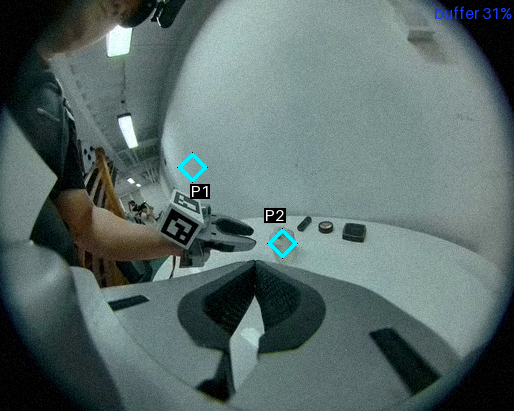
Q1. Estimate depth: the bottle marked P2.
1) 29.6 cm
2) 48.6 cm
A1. 1)

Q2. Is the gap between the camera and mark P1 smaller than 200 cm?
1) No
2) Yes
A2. 2)

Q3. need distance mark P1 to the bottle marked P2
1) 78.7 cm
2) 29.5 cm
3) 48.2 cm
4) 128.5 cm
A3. 4)

